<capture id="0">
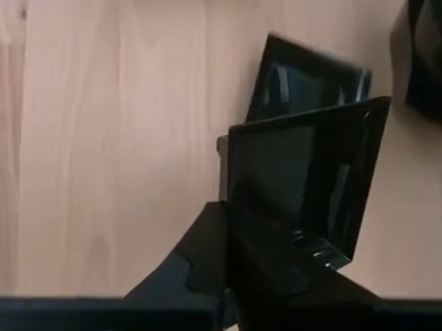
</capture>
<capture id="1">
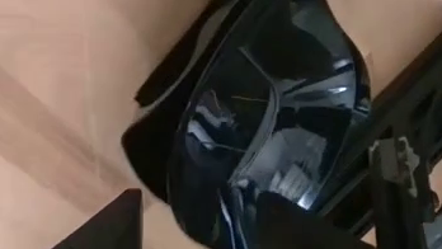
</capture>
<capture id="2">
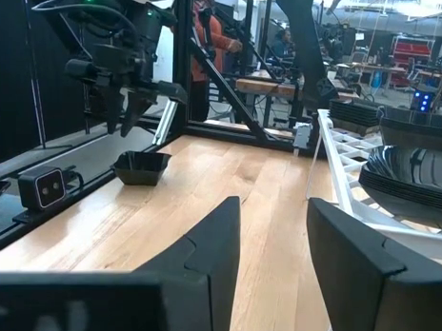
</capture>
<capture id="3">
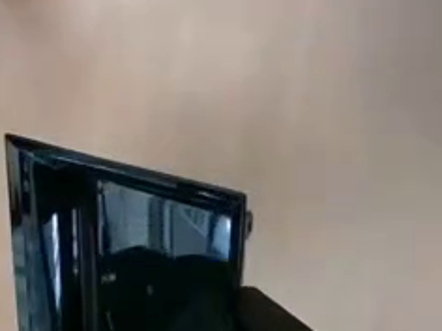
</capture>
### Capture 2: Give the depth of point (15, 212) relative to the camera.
About 0.432 metres from the camera.

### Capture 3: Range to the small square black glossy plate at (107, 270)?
Maybe 0.120 metres.

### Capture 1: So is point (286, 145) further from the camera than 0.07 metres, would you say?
yes

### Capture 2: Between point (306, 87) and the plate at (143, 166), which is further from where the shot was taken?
Point (306, 87) is further away.

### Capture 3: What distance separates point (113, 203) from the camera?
0.116 metres or so.

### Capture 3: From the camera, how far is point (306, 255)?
It's 0.182 metres away.

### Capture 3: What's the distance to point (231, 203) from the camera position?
About 0.107 metres.

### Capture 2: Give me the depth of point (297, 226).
0.443 metres from the camera.

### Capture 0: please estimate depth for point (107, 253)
About 0.178 metres from the camera.

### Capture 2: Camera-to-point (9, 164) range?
It's 2.379 metres away.

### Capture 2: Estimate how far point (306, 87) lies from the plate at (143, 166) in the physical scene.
My estimate is 0.378 metres.

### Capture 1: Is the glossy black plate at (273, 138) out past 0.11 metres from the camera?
yes

